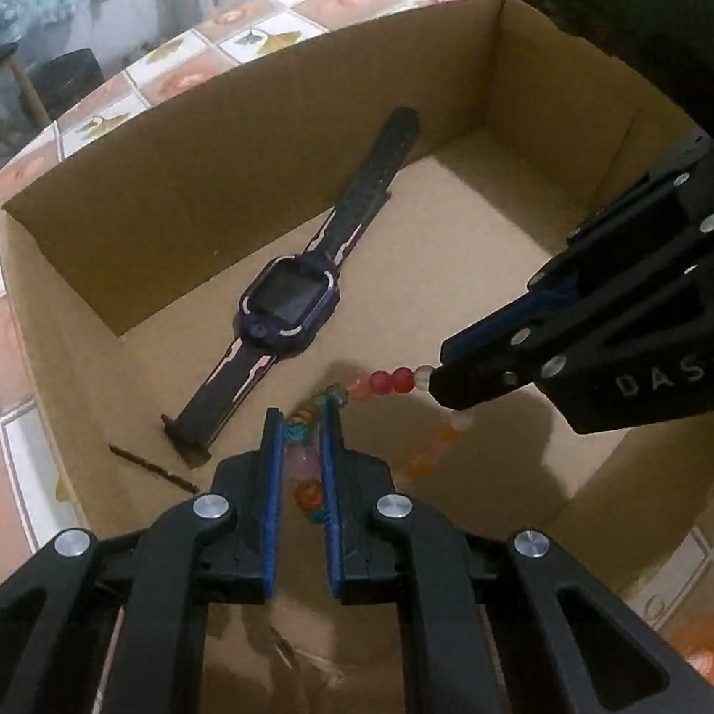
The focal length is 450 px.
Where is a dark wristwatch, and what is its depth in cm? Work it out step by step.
Pixel: (292, 297)
Edge pixels: (270, 262), (331, 311)
Span in pixels = sqrt((331 - 270)**2 + (311 - 262)**2) = 78 px
Physical span ~ 4.1 cm
Depth = focal length * physical span / span in pixels = 450 * 4.1 / 78 = 23.7 cm
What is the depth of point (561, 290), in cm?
11.4
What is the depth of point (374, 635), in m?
0.15
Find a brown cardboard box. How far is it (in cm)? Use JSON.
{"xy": [131, 251], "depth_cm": 20.2}
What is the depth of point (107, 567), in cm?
6.4
